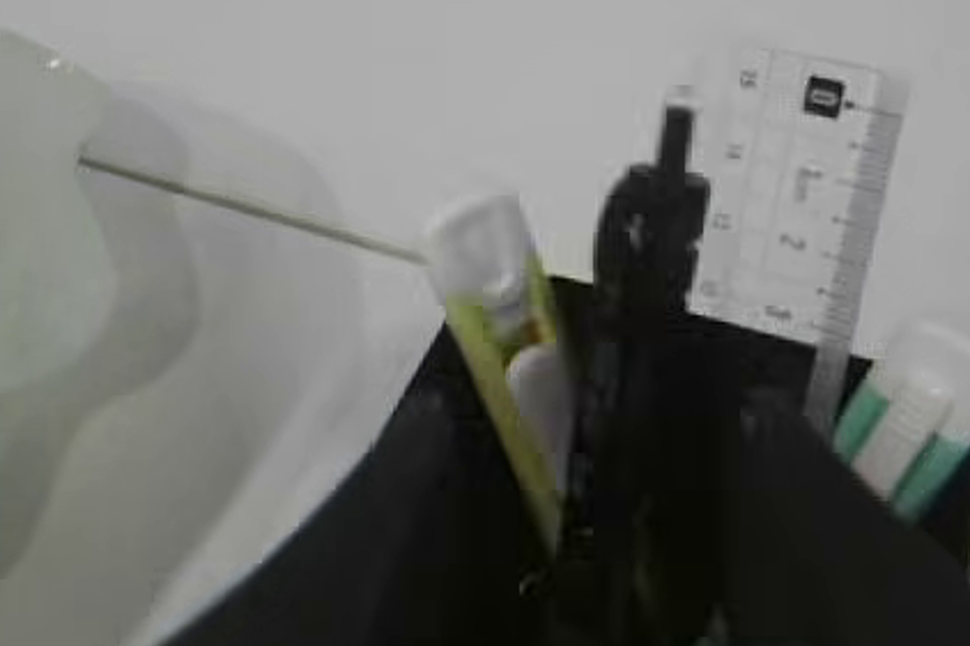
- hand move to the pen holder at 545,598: left 0.2 in, down 1.9 in, forward 1.0 in
